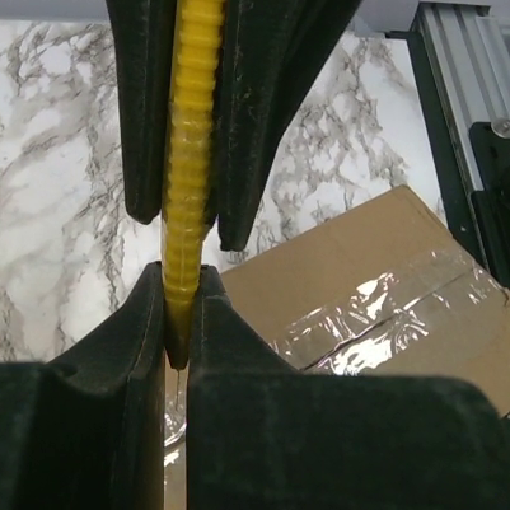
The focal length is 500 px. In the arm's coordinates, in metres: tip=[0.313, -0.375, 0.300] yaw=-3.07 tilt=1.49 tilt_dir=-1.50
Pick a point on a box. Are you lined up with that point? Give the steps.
Box: at (375, 291)
Where the gripper would land, going straight down: (184, 277)
Offset right in the image ≈ 0.118 m
Offset up in the image ≈ 0.078 m (measured parallel to the ground, though from here the point appears below the landing spot)
Image right, in the arm's axes = (cos(yaw), sin(yaw)) = (cos(-3.07), sin(-3.07)) = (-0.997, -0.072)
Image up, in the arm's axes = (-sin(yaw), cos(yaw)) = (0.072, -0.997)
Move = offset right × image right + offset up × image up = 0.118 × (-0.997, -0.072) + 0.078 × (0.072, -0.997) = (-0.112, -0.086) m
Goal = tip + move = (0.313, -0.375) + (-0.112, -0.086) = (0.201, -0.461) m
Distance to move = √((-0.112)² + (-0.086)²) = 0.141 m
Lined up (within 0.02 m)? 0.141 ≥ 0.02, so no
